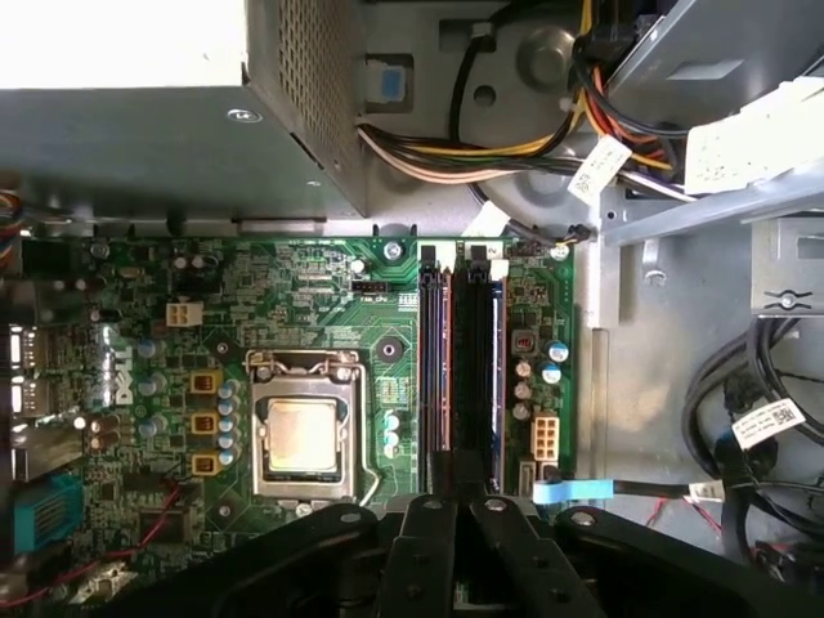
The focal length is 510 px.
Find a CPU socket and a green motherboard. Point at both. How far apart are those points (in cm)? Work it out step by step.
CPU socket: pixel (307, 393), depth ≈ 22.3 cm
Green motherboard: pixel (236, 372), depth ≈ 22.7 cm
Difference in the image plane ≈ 3.4 cm
Depth difference = 22.7 - 22.3 = 0.4 cm
Straight-line distance = √(difference in the image plane² + depth difference²) = √(3.4² + 0.4²) = 3.4 cm
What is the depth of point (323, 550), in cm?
9.6
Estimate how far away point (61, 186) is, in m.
0.16
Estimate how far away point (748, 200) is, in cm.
12.0
